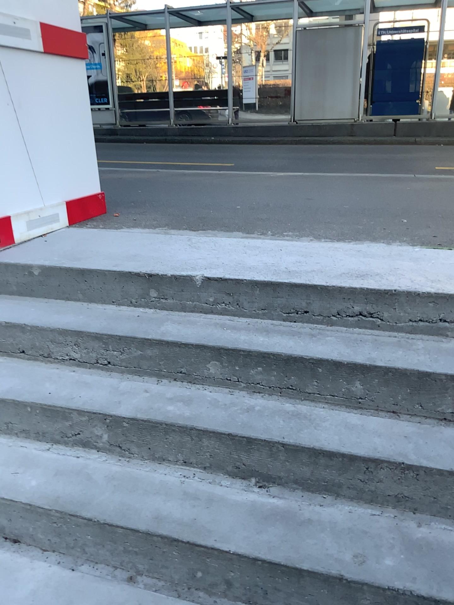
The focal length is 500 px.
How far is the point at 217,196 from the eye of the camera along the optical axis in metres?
3.78

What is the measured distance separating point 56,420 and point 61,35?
7.33 feet

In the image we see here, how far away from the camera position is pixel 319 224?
2977 mm

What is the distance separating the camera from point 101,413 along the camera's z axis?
174 centimetres

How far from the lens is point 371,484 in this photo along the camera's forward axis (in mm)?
1499

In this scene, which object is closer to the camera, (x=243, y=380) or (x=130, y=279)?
(x=243, y=380)

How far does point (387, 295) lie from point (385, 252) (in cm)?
43

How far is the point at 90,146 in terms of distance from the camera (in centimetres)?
332

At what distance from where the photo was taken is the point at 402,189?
4.16 meters

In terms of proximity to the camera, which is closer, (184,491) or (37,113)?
(184,491)

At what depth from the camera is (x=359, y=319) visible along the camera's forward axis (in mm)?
1909

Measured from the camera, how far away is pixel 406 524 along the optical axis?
1.42m

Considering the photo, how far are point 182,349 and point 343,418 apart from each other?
635 millimetres

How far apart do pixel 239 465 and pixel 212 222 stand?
1672 millimetres

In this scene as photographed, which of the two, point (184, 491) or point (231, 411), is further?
point (231, 411)

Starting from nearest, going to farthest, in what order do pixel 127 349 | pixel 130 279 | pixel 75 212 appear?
1. pixel 127 349
2. pixel 130 279
3. pixel 75 212

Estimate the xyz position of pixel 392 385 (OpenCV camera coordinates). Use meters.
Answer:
(0.56, 0.30, 1.68)

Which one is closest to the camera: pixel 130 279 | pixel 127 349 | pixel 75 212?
pixel 127 349

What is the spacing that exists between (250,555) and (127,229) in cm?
186

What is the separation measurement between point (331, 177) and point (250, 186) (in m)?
0.89

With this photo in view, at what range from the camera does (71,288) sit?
2.27 meters

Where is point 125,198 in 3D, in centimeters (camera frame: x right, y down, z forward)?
(-75, -73, 374)

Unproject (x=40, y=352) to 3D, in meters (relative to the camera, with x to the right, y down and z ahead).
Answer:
(-0.77, 0.23, 2.07)
